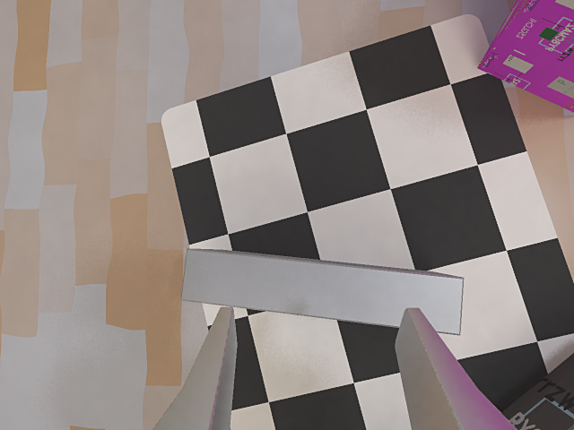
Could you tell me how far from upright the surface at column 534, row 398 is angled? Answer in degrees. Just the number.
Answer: 0
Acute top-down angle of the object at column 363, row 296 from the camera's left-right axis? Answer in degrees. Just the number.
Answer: 6
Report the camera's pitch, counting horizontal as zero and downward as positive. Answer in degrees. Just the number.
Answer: 80
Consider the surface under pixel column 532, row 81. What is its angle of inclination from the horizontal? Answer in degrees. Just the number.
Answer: 90
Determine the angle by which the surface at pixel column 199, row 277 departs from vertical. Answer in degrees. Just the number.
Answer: 90
